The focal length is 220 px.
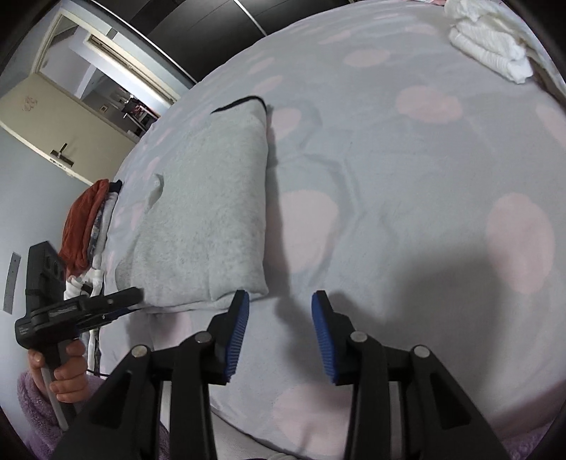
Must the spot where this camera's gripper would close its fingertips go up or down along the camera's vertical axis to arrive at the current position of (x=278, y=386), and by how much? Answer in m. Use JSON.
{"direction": "down", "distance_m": 0.061}

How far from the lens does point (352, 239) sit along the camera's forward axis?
0.427 feet

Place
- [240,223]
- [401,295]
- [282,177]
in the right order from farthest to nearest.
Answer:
1. [282,177]
2. [240,223]
3. [401,295]

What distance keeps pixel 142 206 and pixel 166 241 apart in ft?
0.768

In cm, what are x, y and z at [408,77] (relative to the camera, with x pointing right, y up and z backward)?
(13.7, 16.9, -15.1)

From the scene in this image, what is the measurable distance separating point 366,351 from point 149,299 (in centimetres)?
21.4

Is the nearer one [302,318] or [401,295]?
[401,295]

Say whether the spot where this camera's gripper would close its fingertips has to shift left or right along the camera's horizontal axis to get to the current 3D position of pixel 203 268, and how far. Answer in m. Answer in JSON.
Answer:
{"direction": "left", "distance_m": 0.063}

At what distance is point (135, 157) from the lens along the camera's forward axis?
0.710 meters

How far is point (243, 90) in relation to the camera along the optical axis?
1.117ft

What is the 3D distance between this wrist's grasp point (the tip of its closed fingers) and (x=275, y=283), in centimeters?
2.2

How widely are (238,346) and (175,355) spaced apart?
0.091 feet

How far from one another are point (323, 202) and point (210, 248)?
0.311 feet

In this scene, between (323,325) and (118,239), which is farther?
(118,239)

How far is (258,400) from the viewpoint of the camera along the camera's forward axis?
120mm

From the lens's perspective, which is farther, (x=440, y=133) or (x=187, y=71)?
(x=187, y=71)

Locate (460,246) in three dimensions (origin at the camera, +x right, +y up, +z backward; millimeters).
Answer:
(102, -5, -90)

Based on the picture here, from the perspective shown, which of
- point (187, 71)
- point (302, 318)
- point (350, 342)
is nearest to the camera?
point (350, 342)

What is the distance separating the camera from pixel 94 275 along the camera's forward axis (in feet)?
1.272

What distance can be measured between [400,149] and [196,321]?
0.733 feet

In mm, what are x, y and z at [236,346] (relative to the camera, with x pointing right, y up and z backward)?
(-18, -45, -81)

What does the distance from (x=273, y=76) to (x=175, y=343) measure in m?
0.414

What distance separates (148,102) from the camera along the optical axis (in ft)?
7.246

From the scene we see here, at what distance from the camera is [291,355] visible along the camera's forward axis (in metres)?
0.123

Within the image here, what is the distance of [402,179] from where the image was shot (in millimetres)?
125

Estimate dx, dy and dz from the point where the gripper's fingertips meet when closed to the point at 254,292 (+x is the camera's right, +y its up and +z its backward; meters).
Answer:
(-0.017, 0.000, -0.011)

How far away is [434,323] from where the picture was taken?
8.7 centimetres
